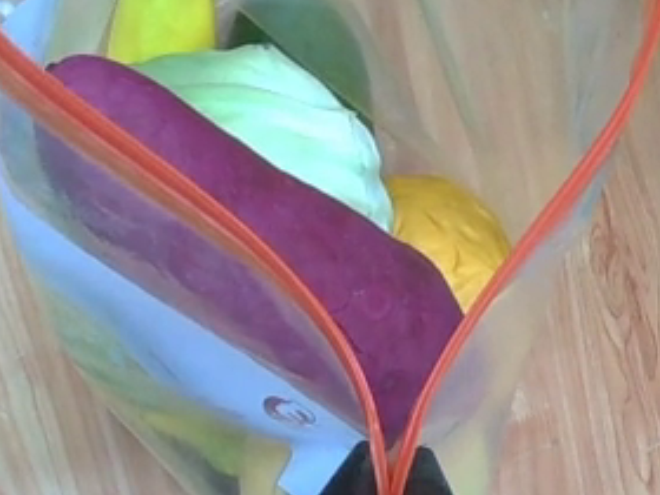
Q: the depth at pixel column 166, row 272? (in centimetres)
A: approx. 17.7 centimetres
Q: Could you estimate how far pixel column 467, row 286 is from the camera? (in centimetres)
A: approx. 28.6 centimetres
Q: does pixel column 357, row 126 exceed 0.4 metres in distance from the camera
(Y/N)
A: N
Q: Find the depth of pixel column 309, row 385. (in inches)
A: approx. 6.7 inches
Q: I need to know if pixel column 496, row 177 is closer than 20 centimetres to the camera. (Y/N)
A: N
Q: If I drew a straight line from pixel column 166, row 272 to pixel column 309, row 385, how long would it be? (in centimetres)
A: approx. 3.4 centimetres
